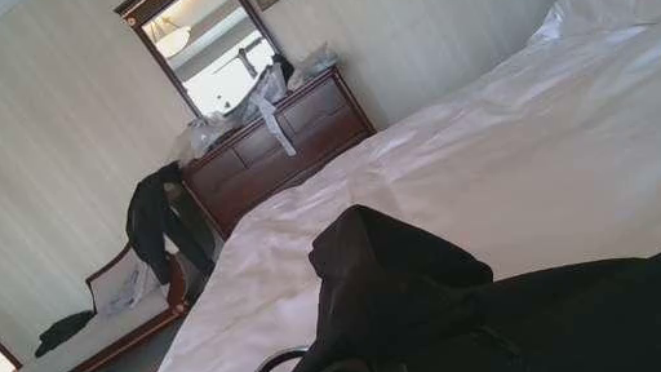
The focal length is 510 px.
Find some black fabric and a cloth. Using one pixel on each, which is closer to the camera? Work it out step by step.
Black fabric: pixel (66, 328), depth ≈ 365.3 cm
Cloth: pixel (637, 348), depth ≈ 24.5 cm
Compare the depths: 24.5 < 365.3
Closer: cloth
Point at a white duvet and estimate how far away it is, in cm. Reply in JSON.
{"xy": [608, 142], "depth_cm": 56.1}
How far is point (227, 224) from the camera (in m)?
3.166
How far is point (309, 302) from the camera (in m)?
0.659
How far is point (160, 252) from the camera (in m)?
2.873
